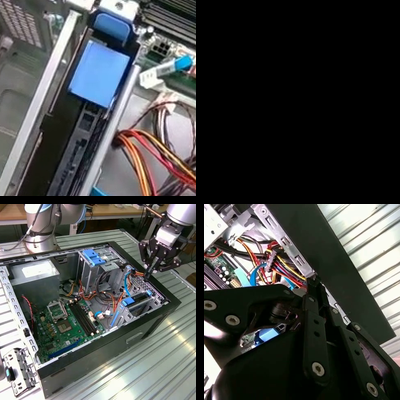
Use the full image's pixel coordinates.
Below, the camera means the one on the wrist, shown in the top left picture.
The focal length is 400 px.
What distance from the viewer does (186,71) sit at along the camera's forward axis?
0.335 m

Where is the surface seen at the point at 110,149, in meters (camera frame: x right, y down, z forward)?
(0.011, 0.045, 0.342)

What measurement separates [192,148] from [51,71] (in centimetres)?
19.3

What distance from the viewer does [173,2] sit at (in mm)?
343

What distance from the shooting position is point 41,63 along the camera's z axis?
1.145 feet

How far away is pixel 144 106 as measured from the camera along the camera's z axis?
347mm

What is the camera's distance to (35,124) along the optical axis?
0.196 m

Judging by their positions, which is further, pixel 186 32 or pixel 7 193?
pixel 186 32

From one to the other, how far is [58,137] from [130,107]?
0.160 metres

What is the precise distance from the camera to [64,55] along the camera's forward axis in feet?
0.657

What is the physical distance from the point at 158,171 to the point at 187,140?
0.126ft

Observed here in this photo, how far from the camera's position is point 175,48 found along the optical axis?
1.124 ft

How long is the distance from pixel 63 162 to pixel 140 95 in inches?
6.61

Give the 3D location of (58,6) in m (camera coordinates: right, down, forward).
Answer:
(-0.021, -0.047, 0.216)

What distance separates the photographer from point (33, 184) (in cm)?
19.0

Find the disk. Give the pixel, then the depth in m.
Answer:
[76, 148], 0.194 m

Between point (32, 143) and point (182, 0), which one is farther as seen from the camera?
point (182, 0)
